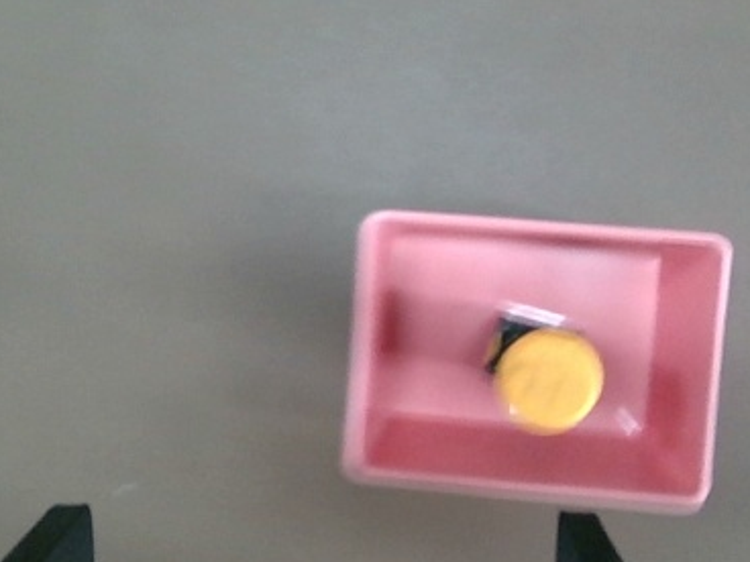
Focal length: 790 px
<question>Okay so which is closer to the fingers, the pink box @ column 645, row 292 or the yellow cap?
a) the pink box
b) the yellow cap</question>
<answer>b)</answer>
